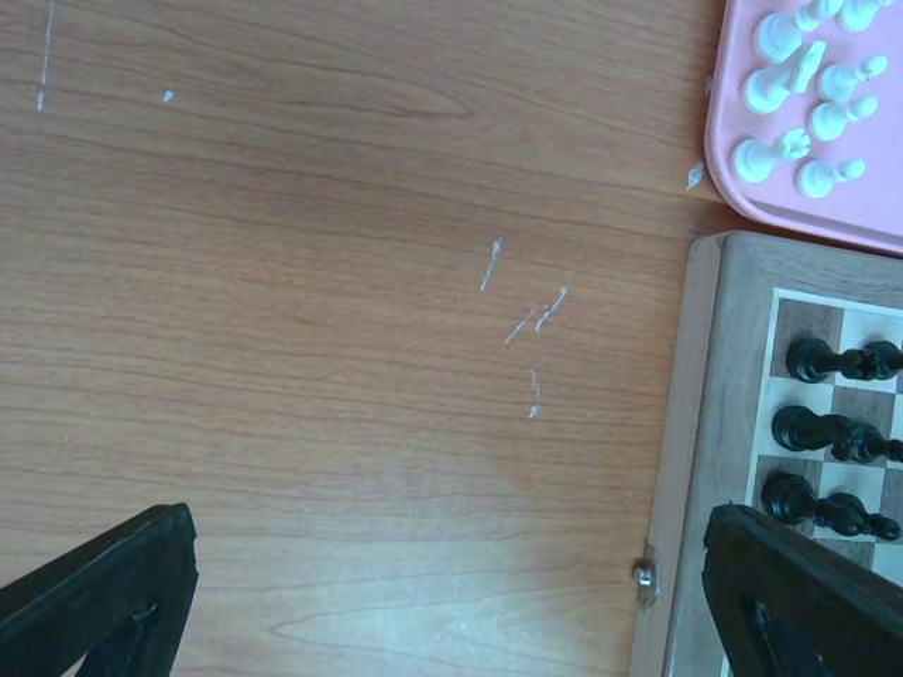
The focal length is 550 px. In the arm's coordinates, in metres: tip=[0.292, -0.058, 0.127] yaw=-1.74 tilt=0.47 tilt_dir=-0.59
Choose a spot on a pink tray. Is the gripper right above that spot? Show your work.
Pink tray: at (861, 212)
Spot straight below the gripper: (387, 431)
Gap right in the picture ~ 0.208 m
Gap up in the picture ~ 0.090 m
Picture right, in the arm's axes = (cos(yaw), sin(yaw)) = (cos(-1.74), sin(-1.74)) = (-0.168, -0.986)
Picture up, in the arm's axes = (-sin(yaw), cos(yaw)) = (0.986, -0.168)
Move = gap right * picture right + gap up * picture up = 0.208 * (-0.168, -0.986) + 0.090 * (0.986, -0.168) = (0.054, -0.220) m
New position = tip + move = (0.292, -0.058) + (0.054, -0.220) = (0.346, -0.278) m
Length of the move = sqrt(0.054**2 + (-0.220)**2) = 0.227 m
Lined up (within 0.02 m)? 0.227 >= 0.02, so no
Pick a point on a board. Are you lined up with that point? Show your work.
Board: at (759, 292)
Spot straight below the gripper: (387, 431)
Gap right in the picture ~ 0.139 m
Gap up in the picture ~ 0.052 m
Picture right, in the arm's axes = (cos(yaw), sin(yaw)) = (cos(-1.74), sin(-1.74)) = (-0.168, -0.986)
Picture up, in the arm's axes = (-sin(yaw), cos(yaw)) = (0.986, -0.168)
Move = gap right * picture right + gap up * picture up = 0.139 * (-0.168, -0.986) + 0.052 * (0.986, -0.168) = (0.028, -0.146) m
New position = tip + move = (0.292, -0.058) + (0.028, -0.146) = (0.320, -0.204) m
Length of the move = sqrt(0.028**2 + (-0.146)**2) = 0.149 m
Lined up (within 0.02 m)? 0.149 >= 0.02, so no
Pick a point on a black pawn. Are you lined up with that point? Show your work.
Black pawn: at (810, 360)
Spot straight below the gripper: (387, 431)
Gap right in the picture ~ 0.156 m
Gap up in the picture ~ 0.026 m
Picture right, in the arm's axes = (cos(yaw), sin(yaw)) = (cos(-1.74), sin(-1.74)) = (-0.168, -0.986)
Picture up, in the arm's axes = (-sin(yaw), cos(yaw)) = (0.986, -0.168)
Move = gap right * picture right + gap up * picture up = 0.156 * (-0.168, -0.986) + 0.026 * (0.986, -0.168) = (-0.001, -0.158) m
New position = tip + move = (0.292, -0.058) + (-0.001, -0.158) = (0.291, -0.216) m
Length of the move = sqrt((-0.001)**2 + (-0.158)**2) = 0.158 m
Lined up (within 0.02 m)? 0.158 >= 0.02, so no
